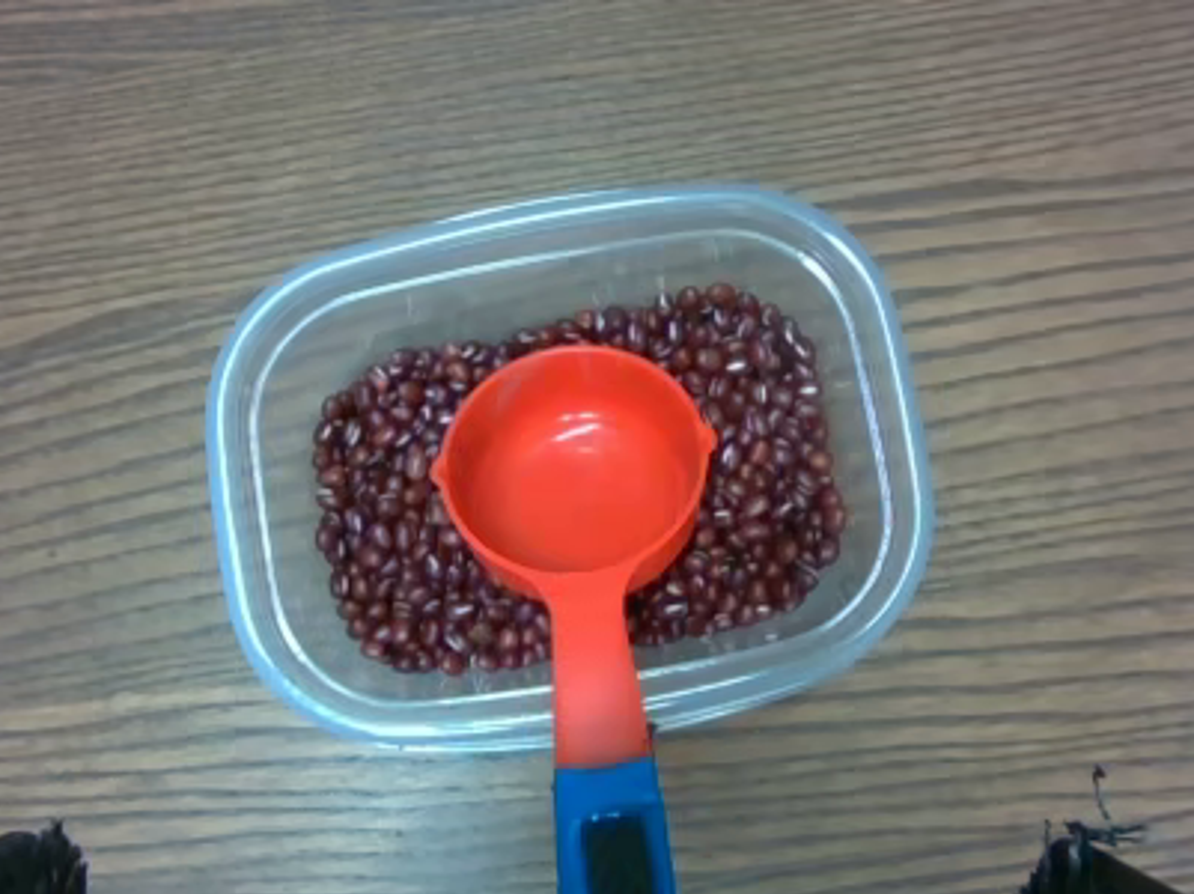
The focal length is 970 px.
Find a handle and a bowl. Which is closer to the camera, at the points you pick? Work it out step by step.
Handle: pixel (599, 686), depth ≈ 20.5 cm
Bowl: pixel (486, 272), depth ≈ 22.9 cm
Depths: 20.5 < 22.9
Closer: handle
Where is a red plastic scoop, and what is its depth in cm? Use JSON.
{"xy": [579, 445], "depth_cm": 25.4}
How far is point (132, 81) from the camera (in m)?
0.306
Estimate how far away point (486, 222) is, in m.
0.218
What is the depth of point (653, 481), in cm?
24.7
